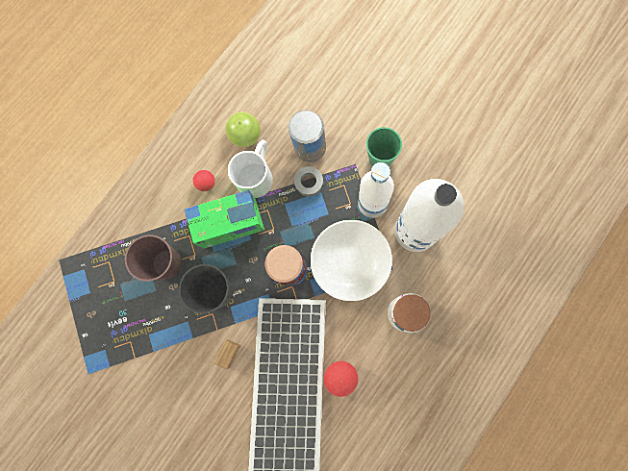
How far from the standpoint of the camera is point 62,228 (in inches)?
75.39

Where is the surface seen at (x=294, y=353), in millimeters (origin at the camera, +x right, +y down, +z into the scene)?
(-36, 225, 980)

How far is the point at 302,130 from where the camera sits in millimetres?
940

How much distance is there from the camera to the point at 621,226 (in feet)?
5.878

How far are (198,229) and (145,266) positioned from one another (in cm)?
13.1

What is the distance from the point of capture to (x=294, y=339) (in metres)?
0.981

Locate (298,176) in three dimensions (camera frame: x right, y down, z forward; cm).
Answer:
(-3.0, -11.9, 103.1)

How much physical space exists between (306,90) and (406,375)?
0.620m

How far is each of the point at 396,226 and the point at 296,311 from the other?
0.255 m

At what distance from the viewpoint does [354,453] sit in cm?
95.9

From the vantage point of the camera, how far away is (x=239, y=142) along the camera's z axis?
1024 mm

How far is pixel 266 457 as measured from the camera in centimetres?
95.0

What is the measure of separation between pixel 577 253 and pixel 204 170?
771 millimetres

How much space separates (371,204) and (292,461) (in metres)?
0.496

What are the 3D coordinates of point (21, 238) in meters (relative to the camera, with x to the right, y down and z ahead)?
(-1.037, 0.012, 1.917)

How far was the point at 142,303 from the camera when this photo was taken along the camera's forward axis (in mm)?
1027

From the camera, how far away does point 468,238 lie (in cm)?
101.0

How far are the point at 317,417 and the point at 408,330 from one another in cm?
24.6
